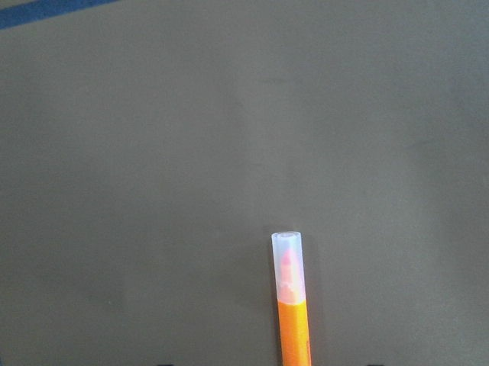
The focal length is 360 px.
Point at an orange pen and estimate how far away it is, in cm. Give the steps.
Position in the image: (286, 243)
Endpoints: (277, 300), (305, 298)
Size in the image = sqrt((305 - 277)^2 + (300 - 298)^2) = 28 px
True size: about 1.5 cm
Distance from the camera = focal length * true size / size in the image = 360 * 1.5 / 28 = 19.3 cm
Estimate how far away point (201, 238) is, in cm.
19.9
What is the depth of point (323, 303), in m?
0.203
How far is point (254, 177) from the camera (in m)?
0.197
